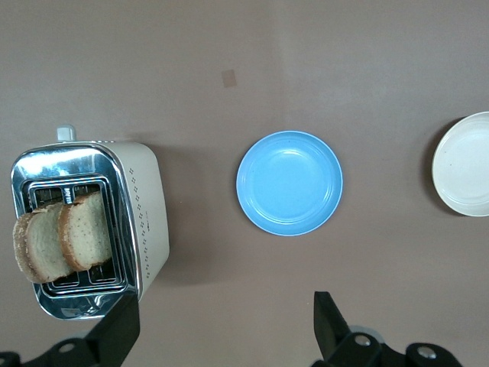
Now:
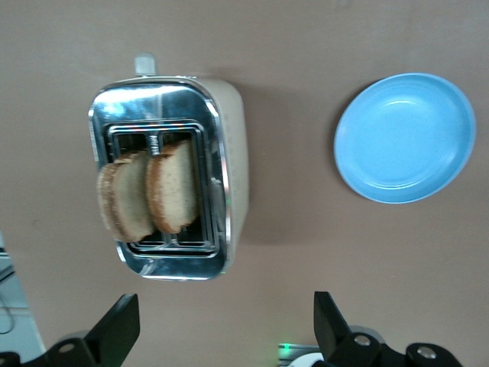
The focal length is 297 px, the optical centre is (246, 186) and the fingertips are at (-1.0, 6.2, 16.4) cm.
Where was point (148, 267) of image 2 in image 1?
[65, 308]
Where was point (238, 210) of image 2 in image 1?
[149, 249]
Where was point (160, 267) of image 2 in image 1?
[76, 307]
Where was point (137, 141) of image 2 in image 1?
[56, 194]
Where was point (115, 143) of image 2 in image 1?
[33, 196]
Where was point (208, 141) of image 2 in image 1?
[113, 190]
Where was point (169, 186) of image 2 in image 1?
[79, 228]
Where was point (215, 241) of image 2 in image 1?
[124, 276]
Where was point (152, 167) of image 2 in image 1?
[62, 213]
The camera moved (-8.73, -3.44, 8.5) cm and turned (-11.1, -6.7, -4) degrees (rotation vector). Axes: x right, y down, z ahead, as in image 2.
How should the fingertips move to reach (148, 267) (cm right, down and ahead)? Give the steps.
Match in image 1: (65, 308)
Lens distortion: small
Corrected for the turn = (65, 308) rotated by (11.1, 6.7, 4) degrees = (112, 230)
Parallax in y = 230 - 267 = -37 px
Pixels from centre = 230 - 186 = 44 px
Depth = (focal length * move down - pixels from centre * move ahead) / parallax = (297 * (-3.44) - 44 * 8.5) / (-37) = (-1021.68 - 374) / (-37) = -1395.68 / (-37) = 37.7 cm
Right of the camera = (x - centre x) * depth / focal length = (148 - 246) * 37.7 / 297 = -12.4 cm
Down from the camera = (y - centre y) * depth / focal length = (267 - 186) * 37.7 / 297 = 10.3 cm
From the fingertips = (right, down, depth) - fingertips = (-12.4, 10.3, 37.7) - (-1.0, 6.2, 16.4) = (-11.4, 4.1, 21.3) cm
If I closed now, would that point be between the fingertips? no
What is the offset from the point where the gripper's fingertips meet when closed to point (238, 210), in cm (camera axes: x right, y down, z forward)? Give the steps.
Match in image 1: (149, 249)
Lens distortion: small
Corrected for the turn = (149, 249) rotated by (11.1, 6.7, 4) degrees = (186, 184)
Parallax in x = 186 - 238 = -52 px
Pixels from centre = 186 - 246 = -60 px
Depth = (focal length * move right - pixels from centre * move ahead) / parallax = (297 * (-8.73) - (-60) * 8.5) / (-52) = (-2592.81 - (-510)) / (-52) = -2082.81 / (-52) = 40.1 cm
Right of the camera = (x - centre x) * depth / focal length = (238 - 246) * 40.1 / 297 = -1.1 cm
Down from the camera = (y - centre y) * depth / focal length = (210 - 186) * 40.1 / 297 = 3.2 cm
From the fingertips = (right, down, depth) - fingertips = (-1.1, 3.2, 40.1) - (-1.0, 6.2, 16.4) = (-0.1, -3.0, 23.7) cm
If I closed now, would that point be between the fingertips? no
